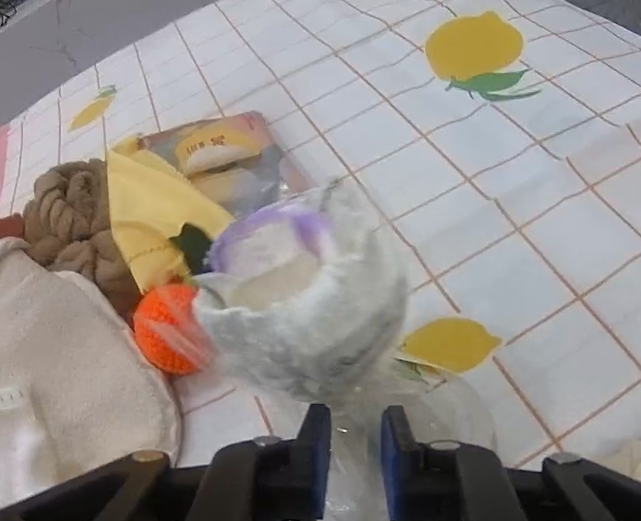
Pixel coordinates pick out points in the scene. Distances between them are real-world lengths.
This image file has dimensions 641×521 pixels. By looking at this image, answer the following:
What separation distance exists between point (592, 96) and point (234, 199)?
0.23m

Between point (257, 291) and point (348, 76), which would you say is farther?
point (348, 76)

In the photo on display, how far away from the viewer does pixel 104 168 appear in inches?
12.95

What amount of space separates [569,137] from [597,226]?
6.9 centimetres

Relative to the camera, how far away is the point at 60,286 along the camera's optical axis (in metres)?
0.25

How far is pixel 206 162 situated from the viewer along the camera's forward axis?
0.983 feet

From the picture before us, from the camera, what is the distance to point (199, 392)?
0.25 metres

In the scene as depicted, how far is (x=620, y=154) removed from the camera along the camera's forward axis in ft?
0.89

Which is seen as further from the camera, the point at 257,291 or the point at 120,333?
the point at 120,333

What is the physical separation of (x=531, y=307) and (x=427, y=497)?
0.534 ft

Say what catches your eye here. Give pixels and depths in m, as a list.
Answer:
- orange crocheted ball (156,332): 0.241 m
- yellow cloth (145,211): 0.278 m
- checked lemon-print cloth (551,203): 0.262 m
- cream mitt (50,358): 0.242 m

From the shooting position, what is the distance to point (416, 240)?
0.901 ft

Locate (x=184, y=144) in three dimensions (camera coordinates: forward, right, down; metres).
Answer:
(0.330, -0.084, -0.072)

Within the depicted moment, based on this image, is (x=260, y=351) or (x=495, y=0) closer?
(x=260, y=351)

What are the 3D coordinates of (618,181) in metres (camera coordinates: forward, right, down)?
(0.258, 0.155, -0.043)

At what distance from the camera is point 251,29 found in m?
0.48

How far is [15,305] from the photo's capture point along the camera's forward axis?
24.1 cm

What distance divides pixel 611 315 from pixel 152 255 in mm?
216
